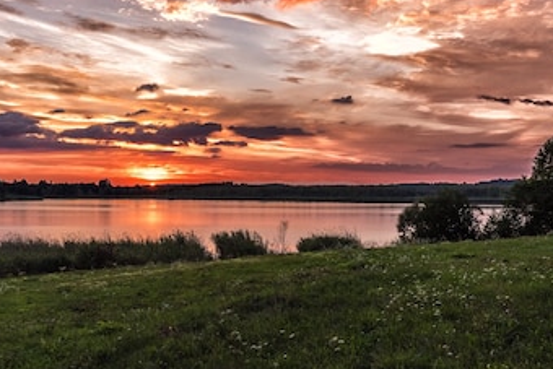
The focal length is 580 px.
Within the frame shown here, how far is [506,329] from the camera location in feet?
36.9

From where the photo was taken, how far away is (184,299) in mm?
17992

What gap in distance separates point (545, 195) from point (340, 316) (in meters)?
55.4

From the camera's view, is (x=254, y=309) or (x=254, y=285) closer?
(x=254, y=309)

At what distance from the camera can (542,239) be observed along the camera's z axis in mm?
32871

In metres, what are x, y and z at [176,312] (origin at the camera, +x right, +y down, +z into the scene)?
(-2.67, 3.38, 15.22)

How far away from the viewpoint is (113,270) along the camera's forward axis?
3692cm

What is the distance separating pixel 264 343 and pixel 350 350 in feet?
5.88

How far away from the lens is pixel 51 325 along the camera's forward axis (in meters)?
15.6

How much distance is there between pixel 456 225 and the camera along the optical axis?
7273 centimetres

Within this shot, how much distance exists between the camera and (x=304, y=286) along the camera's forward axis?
1698cm

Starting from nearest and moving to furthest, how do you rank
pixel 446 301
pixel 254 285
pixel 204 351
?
pixel 204 351, pixel 446 301, pixel 254 285

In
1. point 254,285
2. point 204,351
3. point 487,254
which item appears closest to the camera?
point 204,351

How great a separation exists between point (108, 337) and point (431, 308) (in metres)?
7.40

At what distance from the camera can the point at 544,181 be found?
208 feet

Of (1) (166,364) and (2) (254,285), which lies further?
(2) (254,285)

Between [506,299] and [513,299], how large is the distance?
147 mm

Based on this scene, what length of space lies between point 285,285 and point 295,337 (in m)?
5.60

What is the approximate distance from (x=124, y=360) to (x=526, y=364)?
7.19 metres

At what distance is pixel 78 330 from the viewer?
47.7 ft

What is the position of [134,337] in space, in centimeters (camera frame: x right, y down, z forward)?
(-323, 345, 1295)

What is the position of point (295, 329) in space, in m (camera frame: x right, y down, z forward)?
(0.34, 3.08, 12.70)

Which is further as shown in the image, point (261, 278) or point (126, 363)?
point (261, 278)
